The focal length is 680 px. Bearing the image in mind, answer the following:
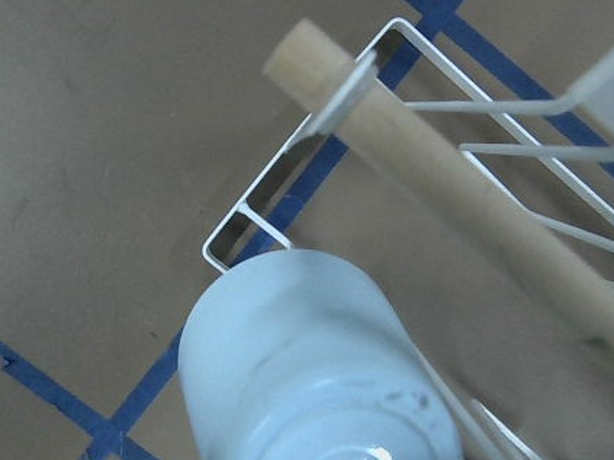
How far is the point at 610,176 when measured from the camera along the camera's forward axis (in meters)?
0.309

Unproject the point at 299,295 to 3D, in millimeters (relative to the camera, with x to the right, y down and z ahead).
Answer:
(-2, 18, 185)

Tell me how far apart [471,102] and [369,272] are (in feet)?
0.288

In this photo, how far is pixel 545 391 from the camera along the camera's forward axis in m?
0.314

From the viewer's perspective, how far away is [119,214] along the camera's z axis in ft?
0.978

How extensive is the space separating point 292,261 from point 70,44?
15.7 cm

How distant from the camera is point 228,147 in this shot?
0.299 meters

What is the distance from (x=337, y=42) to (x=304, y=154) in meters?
0.051

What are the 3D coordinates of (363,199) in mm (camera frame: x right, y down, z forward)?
(25, -14, 303)

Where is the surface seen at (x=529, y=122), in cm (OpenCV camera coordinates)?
(9.9, -4.8, 30.4)

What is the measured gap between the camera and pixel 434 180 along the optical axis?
128 mm

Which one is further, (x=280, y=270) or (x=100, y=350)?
(x=100, y=350)

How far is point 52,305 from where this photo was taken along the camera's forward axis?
299 mm

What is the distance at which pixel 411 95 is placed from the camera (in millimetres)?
300

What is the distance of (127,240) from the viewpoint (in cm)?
29.9

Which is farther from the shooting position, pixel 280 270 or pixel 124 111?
pixel 124 111

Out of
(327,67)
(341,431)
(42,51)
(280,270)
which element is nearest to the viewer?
(327,67)

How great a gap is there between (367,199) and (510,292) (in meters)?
0.078

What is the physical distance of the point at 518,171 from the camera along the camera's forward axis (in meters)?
0.305

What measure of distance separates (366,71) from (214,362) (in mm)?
92

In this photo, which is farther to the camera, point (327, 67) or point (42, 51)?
point (42, 51)

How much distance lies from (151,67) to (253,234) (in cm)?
8.5

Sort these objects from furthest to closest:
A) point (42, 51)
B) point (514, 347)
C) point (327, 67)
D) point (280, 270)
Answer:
point (514, 347) → point (42, 51) → point (280, 270) → point (327, 67)
